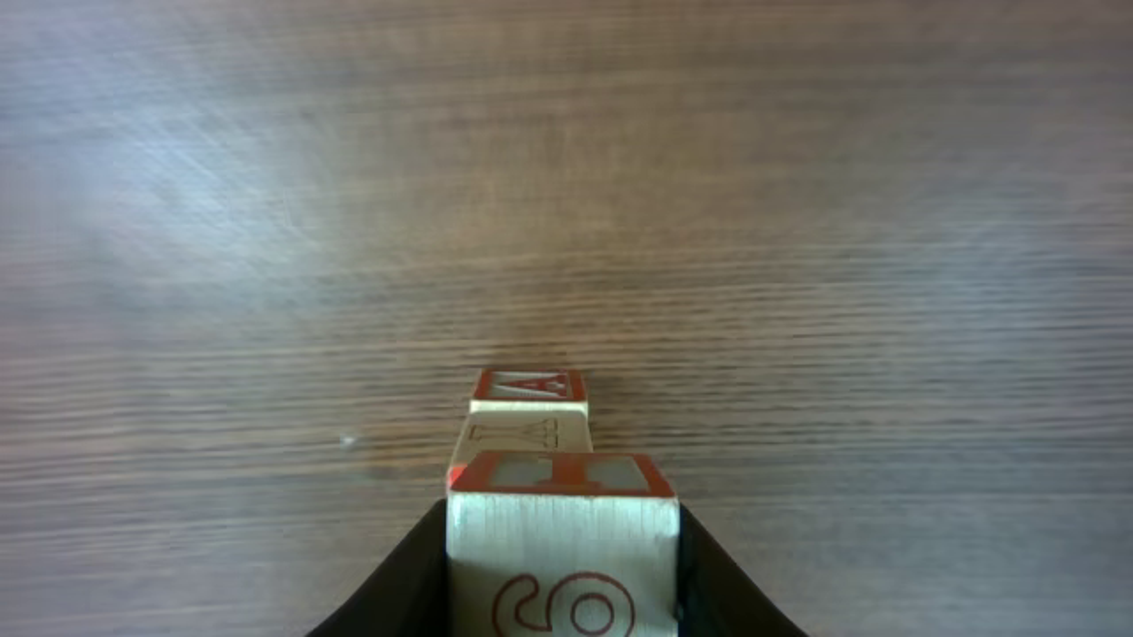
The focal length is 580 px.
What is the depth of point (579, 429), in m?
0.132
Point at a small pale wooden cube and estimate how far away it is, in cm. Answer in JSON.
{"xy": [563, 519], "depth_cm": 7.6}
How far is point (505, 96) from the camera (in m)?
0.159
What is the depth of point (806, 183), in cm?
16.5
